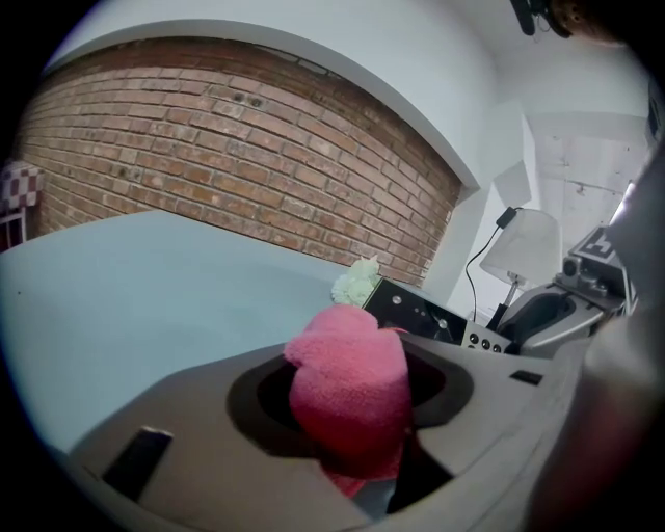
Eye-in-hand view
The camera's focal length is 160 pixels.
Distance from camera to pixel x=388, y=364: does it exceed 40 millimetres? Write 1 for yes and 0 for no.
1
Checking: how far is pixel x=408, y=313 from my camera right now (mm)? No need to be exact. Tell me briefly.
About 126 millimetres.
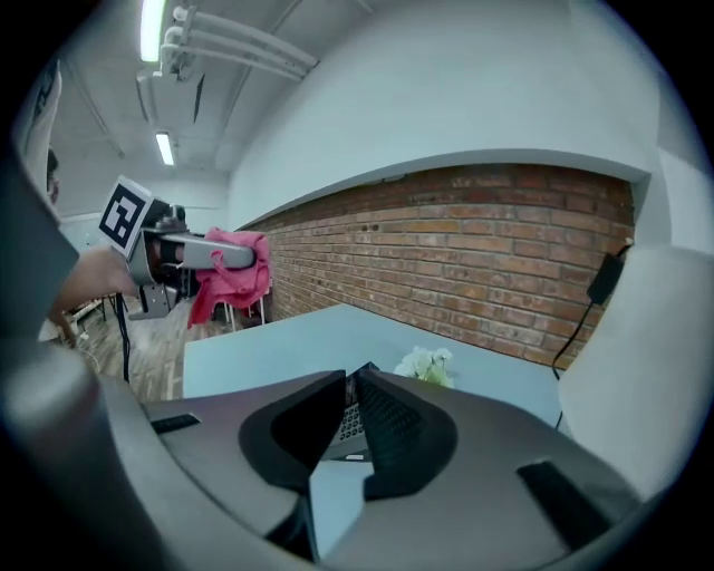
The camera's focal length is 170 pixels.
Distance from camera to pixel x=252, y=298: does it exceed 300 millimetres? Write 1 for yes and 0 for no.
0
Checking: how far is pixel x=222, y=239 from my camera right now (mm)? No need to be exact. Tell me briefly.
About 158 millimetres.
